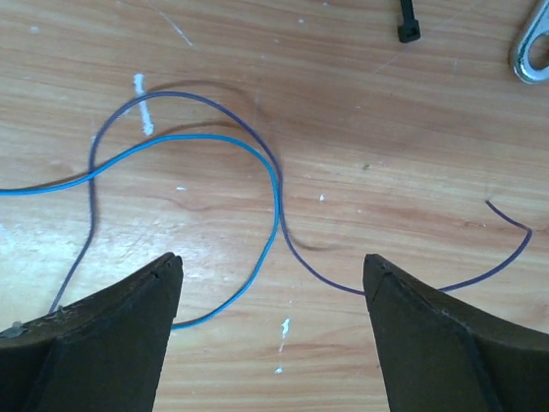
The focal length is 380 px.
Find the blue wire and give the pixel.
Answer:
(275, 190)

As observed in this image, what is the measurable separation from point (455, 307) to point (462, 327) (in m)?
0.016

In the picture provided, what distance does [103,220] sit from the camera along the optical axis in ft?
0.602

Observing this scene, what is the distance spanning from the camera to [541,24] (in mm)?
169

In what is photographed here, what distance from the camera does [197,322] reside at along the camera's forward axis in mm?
212

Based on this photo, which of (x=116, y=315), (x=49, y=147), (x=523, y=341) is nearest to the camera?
(x=523, y=341)

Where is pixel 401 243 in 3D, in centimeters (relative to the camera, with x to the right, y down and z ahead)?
(7.0, 2.1, 21.1)

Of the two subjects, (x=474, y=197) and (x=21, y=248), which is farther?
(x=474, y=197)

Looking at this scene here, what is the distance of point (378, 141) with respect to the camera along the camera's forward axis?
18.7cm

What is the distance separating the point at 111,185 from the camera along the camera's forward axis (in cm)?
17.8

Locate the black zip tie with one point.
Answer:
(404,8)

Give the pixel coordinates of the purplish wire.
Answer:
(356, 290)

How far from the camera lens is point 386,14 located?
0.165 m

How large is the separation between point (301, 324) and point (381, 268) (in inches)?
4.13

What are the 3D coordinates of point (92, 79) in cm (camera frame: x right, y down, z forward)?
(-7.6, -5.3, 16.0)

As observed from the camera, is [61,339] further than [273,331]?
No

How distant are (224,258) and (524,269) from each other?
182 mm

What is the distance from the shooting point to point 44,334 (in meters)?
0.076

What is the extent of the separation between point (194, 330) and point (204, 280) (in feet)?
0.111

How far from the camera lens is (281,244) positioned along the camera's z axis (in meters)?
0.201
